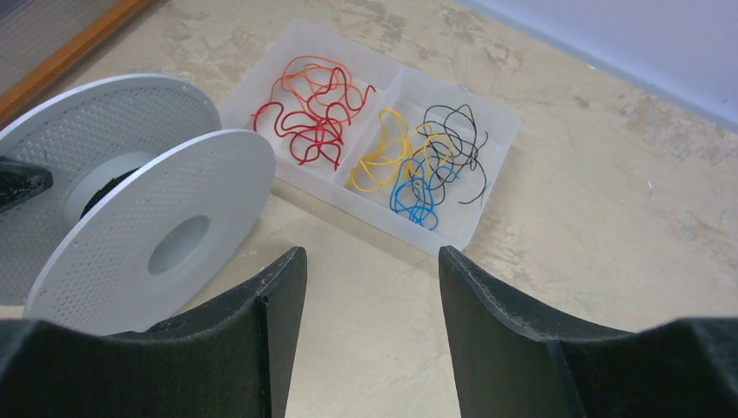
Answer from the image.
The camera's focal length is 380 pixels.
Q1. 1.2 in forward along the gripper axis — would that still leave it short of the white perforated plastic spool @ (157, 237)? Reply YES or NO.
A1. YES

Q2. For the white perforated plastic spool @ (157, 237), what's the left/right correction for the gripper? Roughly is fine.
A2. 13 cm to the left

